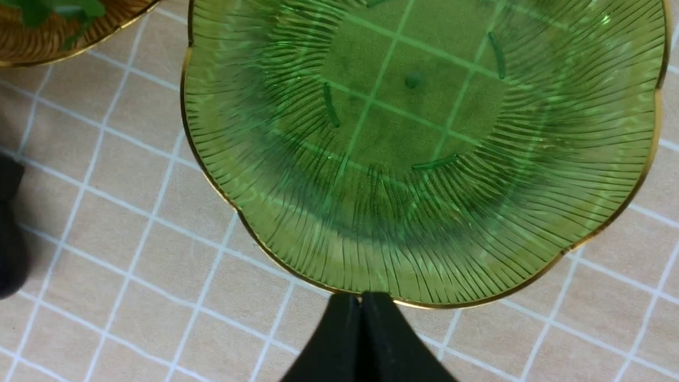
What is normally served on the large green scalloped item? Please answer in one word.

Food

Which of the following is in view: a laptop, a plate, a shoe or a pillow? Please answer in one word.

Plate

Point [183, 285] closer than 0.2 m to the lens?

Nope

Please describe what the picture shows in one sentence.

A green, ribbed, transparent plate with a scalloped gold rim rests on a beige surface with a grid of white lines, with part of an amber dish holding something green in the upper left corner, a dark object at the left edge and a dark gripper at the bottom.

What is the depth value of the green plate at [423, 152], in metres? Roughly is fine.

~0.31 m

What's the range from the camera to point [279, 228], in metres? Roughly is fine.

~0.29 m

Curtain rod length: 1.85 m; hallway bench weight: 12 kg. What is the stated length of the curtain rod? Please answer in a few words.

1.85 m

